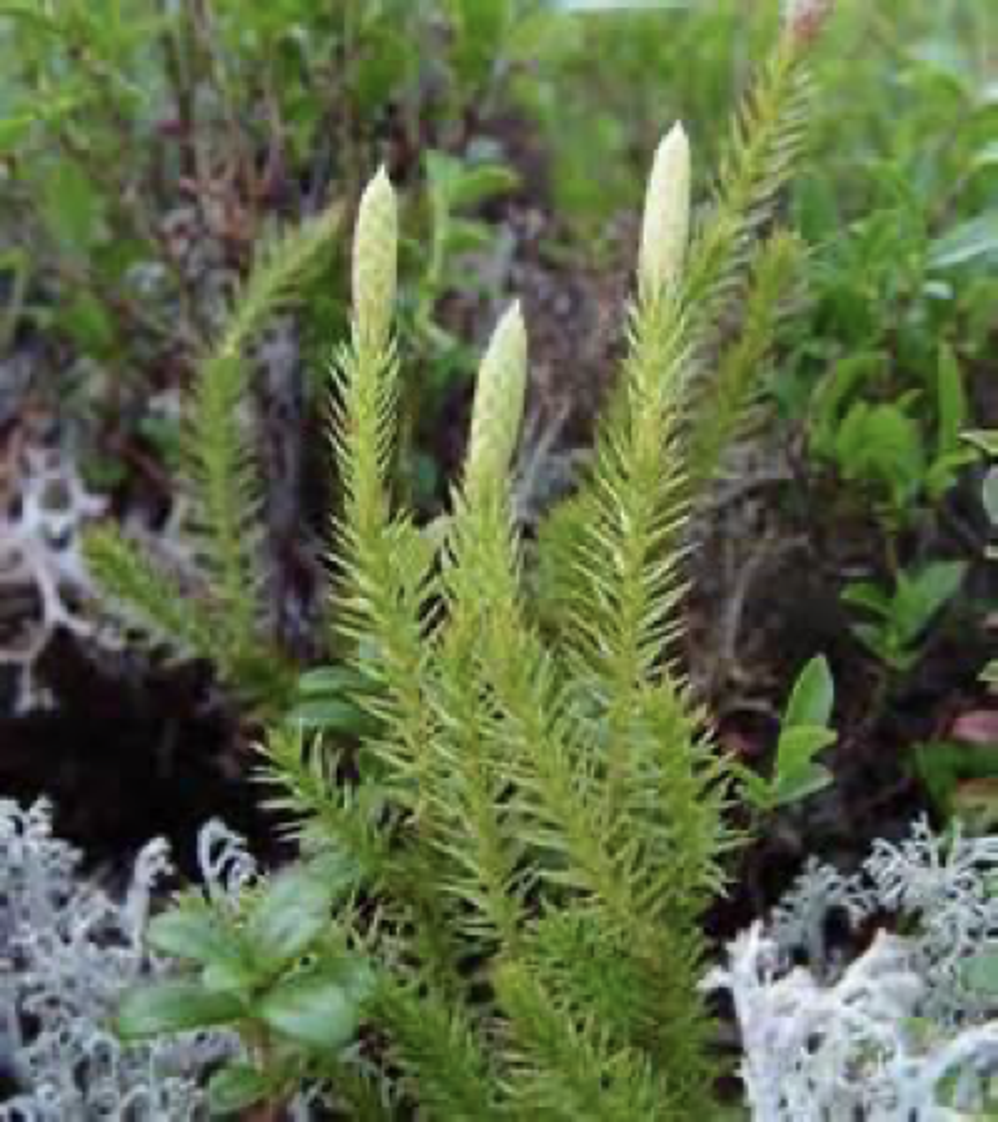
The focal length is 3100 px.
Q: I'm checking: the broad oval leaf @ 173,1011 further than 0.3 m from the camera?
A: yep
